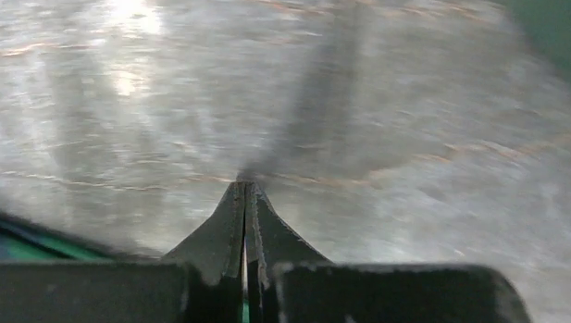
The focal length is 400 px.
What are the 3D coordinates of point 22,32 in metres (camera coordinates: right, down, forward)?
(-0.090, -0.044, 0.126)

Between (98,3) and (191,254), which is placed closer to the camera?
(191,254)

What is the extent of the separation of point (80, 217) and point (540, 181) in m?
0.176

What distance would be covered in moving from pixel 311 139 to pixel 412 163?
0.122 ft

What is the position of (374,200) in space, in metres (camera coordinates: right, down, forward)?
(0.033, 0.014, 0.154)

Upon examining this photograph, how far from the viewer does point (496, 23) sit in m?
0.126

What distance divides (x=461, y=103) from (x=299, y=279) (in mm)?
122

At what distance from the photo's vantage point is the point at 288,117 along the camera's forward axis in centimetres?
14.0

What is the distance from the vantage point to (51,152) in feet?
0.479

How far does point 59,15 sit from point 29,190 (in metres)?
0.073

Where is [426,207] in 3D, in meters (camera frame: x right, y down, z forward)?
(0.052, 0.017, 0.155)

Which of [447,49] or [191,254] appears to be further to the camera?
[447,49]

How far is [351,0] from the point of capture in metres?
0.123

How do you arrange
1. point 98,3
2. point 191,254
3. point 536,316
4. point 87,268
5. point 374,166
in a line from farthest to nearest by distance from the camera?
1. point 536,316
2. point 374,166
3. point 98,3
4. point 191,254
5. point 87,268

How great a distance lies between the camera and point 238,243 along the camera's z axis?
8.9 centimetres

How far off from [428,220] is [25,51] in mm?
159

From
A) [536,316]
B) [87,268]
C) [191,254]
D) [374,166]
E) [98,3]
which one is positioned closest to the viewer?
[87,268]

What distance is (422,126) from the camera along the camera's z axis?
141 millimetres

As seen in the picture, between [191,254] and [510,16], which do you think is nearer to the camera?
[191,254]

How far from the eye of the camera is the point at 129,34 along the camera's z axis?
0.417 feet

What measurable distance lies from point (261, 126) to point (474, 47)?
7.3 centimetres

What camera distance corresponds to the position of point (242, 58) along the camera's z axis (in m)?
0.131

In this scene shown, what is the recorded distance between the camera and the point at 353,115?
0.139m
